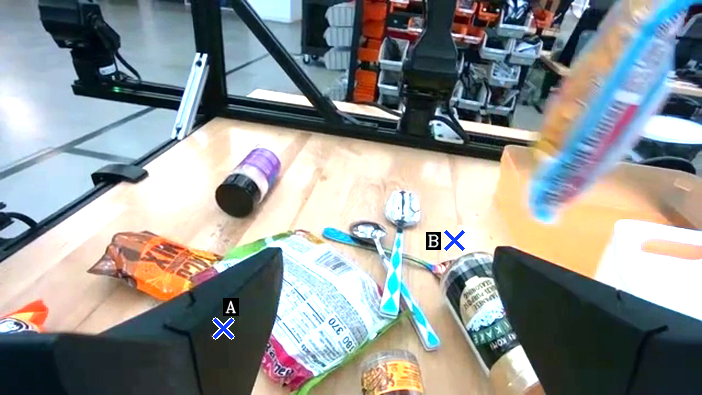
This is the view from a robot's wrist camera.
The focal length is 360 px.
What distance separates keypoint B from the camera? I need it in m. 0.405 m
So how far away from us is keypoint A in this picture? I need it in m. 0.069 m
